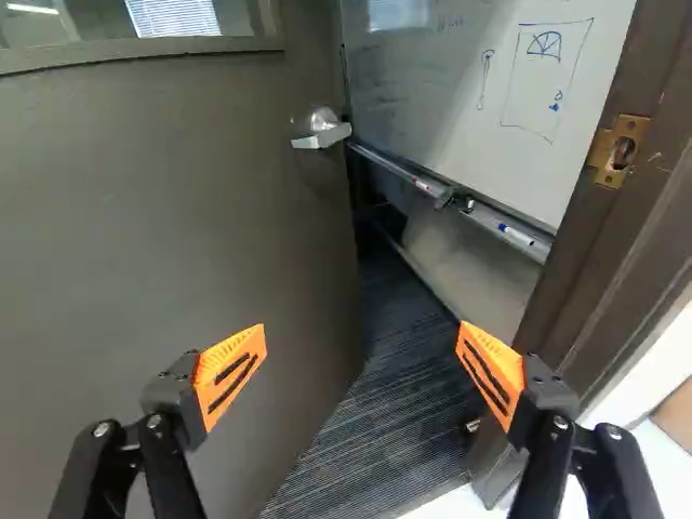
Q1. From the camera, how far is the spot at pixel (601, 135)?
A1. 26.8 centimetres

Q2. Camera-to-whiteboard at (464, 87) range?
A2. 81.7 centimetres

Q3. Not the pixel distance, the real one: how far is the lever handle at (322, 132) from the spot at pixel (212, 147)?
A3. 21.3 centimetres

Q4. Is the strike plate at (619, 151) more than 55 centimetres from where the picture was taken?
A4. no

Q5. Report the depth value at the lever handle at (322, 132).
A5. 52.5 centimetres

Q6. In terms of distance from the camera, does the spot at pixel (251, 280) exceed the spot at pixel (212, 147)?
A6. yes

